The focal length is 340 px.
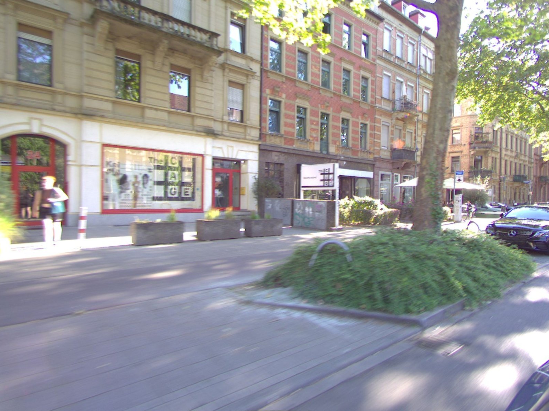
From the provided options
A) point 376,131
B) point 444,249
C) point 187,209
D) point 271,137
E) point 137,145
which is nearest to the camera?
point 444,249

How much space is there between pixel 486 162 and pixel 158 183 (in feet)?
139

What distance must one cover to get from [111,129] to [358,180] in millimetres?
19287

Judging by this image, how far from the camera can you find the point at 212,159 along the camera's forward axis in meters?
19.3

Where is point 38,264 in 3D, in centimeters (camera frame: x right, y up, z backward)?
(-451, -110, -652)

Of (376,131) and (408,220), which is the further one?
(376,131)

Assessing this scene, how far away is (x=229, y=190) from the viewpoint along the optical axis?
62.5ft

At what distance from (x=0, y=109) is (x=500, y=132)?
171 feet

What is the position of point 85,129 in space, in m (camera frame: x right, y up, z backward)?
(-7.52, 2.92, -13.53)

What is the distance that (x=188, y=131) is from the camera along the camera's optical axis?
53.6ft

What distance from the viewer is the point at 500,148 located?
147ft

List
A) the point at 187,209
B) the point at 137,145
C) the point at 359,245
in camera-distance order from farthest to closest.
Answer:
1. the point at 187,209
2. the point at 137,145
3. the point at 359,245

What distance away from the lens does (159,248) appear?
8.70m

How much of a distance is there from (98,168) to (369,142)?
64.1 feet

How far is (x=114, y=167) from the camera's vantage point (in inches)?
591

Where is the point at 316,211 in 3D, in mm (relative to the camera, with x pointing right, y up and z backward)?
(1840, -248, -14907)

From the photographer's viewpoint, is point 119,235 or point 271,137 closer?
point 119,235

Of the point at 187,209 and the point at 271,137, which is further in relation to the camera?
the point at 271,137

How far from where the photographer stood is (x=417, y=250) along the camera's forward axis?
17.8 ft

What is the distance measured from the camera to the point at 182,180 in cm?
1720

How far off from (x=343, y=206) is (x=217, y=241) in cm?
998

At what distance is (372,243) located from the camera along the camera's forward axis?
5666 millimetres

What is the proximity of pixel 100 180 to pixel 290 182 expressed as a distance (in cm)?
1085
